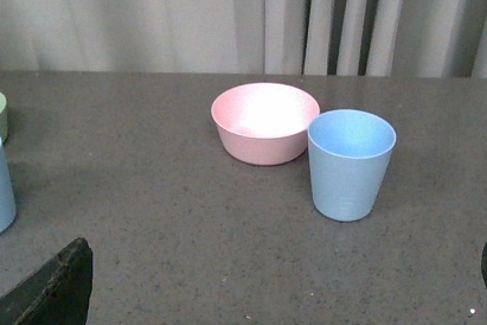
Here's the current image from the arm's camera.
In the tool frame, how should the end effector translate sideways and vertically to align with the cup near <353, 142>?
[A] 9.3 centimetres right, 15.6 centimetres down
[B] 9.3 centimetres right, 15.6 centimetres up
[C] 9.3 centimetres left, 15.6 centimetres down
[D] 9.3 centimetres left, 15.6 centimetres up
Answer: A
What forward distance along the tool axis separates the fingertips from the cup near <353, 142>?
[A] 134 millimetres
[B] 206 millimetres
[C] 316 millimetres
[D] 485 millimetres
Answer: C
